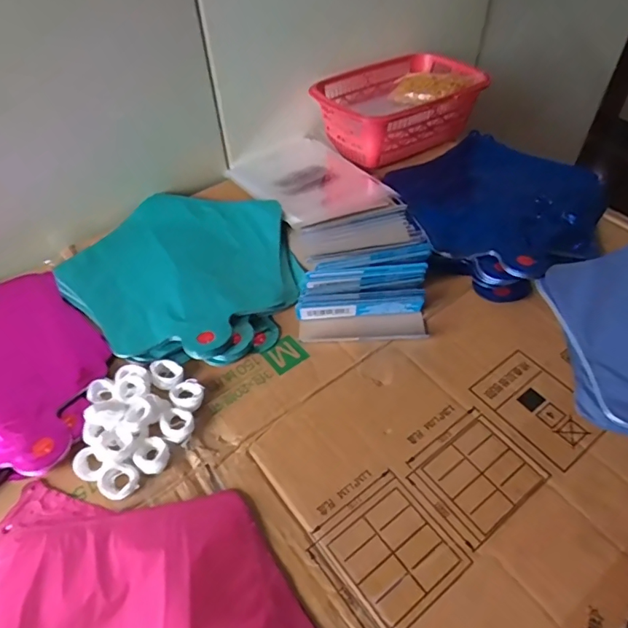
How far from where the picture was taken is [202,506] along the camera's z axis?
0.34 m

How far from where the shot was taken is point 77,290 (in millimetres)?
489

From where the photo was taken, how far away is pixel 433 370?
418 mm

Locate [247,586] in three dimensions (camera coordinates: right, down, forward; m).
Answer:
(-0.042, 0.171, 0.304)

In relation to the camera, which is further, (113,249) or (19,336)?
(113,249)

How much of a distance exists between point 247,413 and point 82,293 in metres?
0.22

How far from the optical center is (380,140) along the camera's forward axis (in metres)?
0.59

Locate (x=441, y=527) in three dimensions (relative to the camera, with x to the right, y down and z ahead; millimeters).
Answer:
(88, 147, 335)

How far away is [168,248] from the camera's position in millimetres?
527

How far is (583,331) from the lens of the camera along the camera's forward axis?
43.6 centimetres

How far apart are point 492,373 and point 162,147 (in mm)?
509

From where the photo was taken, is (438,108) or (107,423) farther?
(438,108)

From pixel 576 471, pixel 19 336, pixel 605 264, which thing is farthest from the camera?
pixel 605 264

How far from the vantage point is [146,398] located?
1.267 ft

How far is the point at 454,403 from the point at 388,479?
0.09 meters

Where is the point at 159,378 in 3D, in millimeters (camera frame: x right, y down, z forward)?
(-129, 54, 408)

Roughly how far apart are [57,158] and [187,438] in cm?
49.1

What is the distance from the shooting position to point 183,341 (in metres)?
0.42

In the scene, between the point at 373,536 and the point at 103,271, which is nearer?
the point at 373,536

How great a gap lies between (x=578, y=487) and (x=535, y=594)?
0.280ft

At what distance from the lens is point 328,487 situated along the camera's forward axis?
0.35 m

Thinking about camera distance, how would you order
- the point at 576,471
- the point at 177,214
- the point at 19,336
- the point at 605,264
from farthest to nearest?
the point at 177,214 > the point at 605,264 > the point at 19,336 > the point at 576,471

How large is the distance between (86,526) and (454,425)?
279 mm
